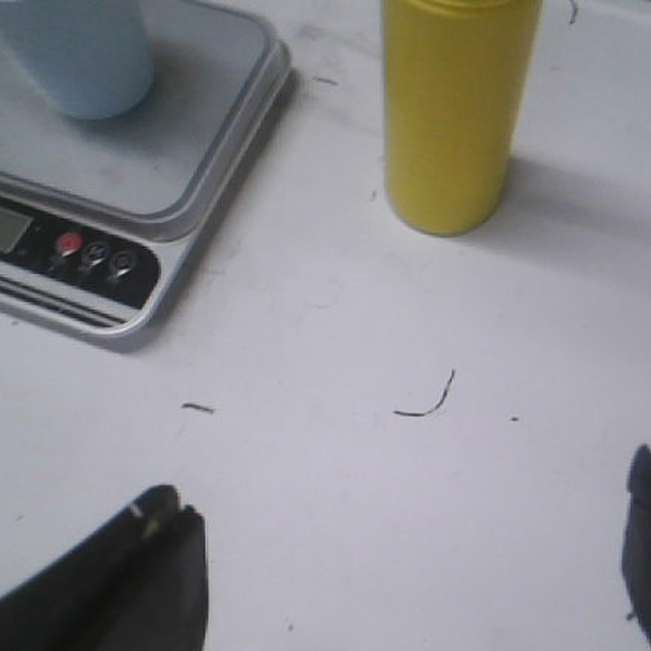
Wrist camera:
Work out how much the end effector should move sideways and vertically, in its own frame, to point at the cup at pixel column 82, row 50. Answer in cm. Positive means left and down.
[13.9, -7.5]
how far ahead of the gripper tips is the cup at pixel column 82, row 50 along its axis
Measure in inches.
9.3
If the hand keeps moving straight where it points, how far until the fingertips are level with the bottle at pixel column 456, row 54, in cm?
19.3
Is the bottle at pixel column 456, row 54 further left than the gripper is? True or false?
False
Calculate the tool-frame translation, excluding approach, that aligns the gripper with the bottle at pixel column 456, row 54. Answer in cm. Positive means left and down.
[-1.8, -7.4]
